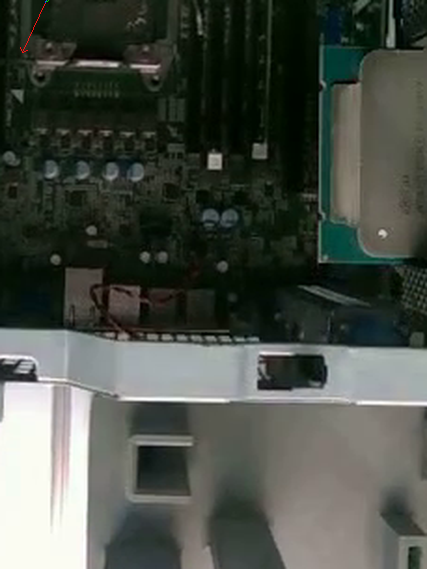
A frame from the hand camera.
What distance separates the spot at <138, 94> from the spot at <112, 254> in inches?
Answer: The distance is about 3.1 inches.
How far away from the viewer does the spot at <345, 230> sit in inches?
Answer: The camera is 5.9 inches from the spot at <345, 230>.
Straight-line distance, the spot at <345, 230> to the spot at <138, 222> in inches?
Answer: ~8.6 inches
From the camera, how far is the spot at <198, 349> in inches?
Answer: Approximately 8.4 inches.
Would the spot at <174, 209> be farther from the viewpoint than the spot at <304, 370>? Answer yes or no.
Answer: Yes.
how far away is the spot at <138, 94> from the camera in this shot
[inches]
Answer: Somewhere near 13.9 inches.
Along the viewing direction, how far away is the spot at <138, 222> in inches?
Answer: The camera is 14.1 inches from the spot at <138, 222>.
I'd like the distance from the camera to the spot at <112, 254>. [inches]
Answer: About 14.1 inches.
